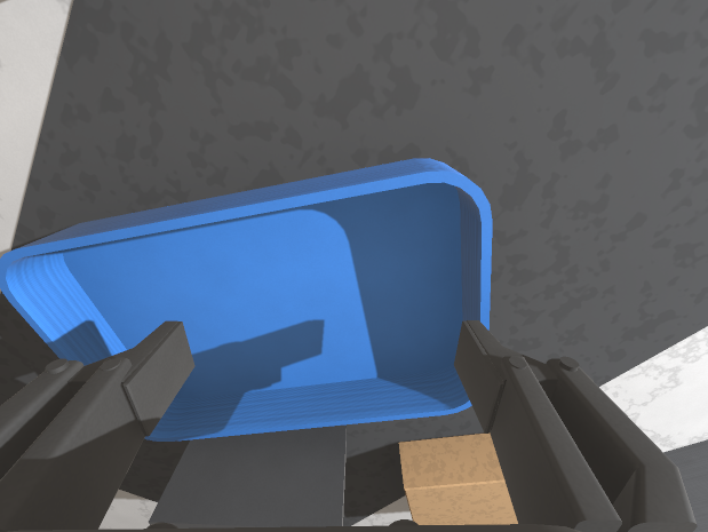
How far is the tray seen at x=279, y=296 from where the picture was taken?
Looks like 14.5 cm.

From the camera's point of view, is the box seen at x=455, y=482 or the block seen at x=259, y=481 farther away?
The box is the farther one.

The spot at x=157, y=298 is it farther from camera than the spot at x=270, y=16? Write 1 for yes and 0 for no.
1

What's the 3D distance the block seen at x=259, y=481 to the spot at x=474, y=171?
Roughly 17.7 cm in a straight line.

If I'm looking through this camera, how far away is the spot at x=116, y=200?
I'd say 12.6 cm.

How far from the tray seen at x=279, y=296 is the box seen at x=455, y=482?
I'd say 15.3 cm.

